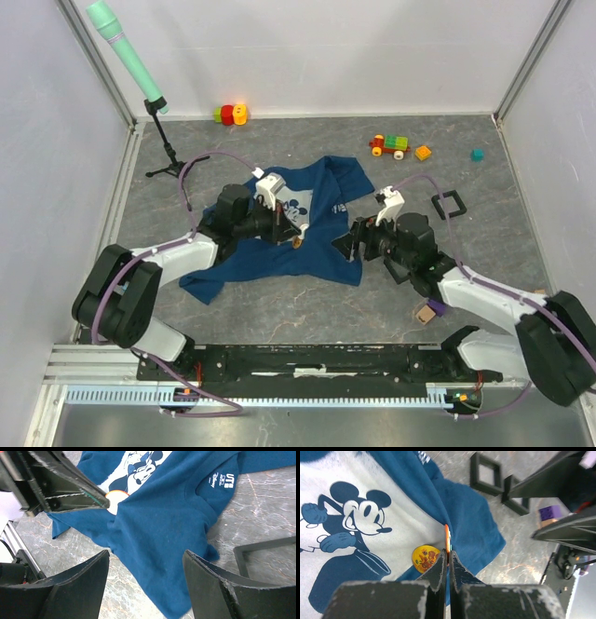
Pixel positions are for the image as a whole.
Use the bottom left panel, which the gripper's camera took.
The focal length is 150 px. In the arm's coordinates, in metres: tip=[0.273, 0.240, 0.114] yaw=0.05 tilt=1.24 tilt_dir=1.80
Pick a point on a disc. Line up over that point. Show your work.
Disc: pixel (116, 500)
Where the gripper would land: (172, 562)
Error right in the picture: about -0.056 m
Error up in the picture: about 0.083 m
Picture right, in the arm's axes = (cos(yaw), sin(yaw)) = (cos(0.05), sin(0.05)) = (0.999, 0.050)
Picture up, in the arm's axes = (-sin(yaw), cos(yaw)) = (-0.050, 0.999)
Move = error right * picture right + error up * picture up = -0.056 * (0.999, 0.050) + 0.083 * (-0.050, 0.999) = (-0.060, 0.080) m
New position = tip + move = (0.273, 0.240) + (-0.060, 0.080) = (0.213, 0.320) m
Distance to move = sqrt((-0.060)^2 + 0.080^2) = 0.100 m
Lined up before moving (within 0.02 m)? 0.100 >= 0.02, so no
